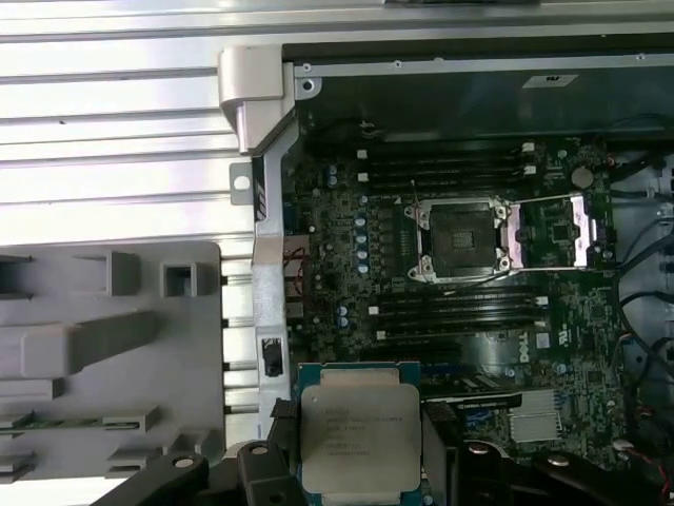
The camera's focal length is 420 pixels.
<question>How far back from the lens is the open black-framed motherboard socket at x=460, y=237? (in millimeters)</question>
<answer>It's 376 mm away.</answer>
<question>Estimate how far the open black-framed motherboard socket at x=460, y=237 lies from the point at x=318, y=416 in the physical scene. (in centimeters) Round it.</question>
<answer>Roughly 27 cm in a straight line.</answer>
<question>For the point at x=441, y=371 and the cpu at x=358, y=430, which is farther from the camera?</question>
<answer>The point at x=441, y=371 is farther.</answer>
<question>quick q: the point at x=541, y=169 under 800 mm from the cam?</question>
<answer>yep</answer>
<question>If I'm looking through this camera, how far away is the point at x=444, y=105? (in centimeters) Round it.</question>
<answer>Roughly 30 cm.</answer>
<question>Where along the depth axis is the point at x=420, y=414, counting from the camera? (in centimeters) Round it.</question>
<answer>Depth: 15 cm.</answer>
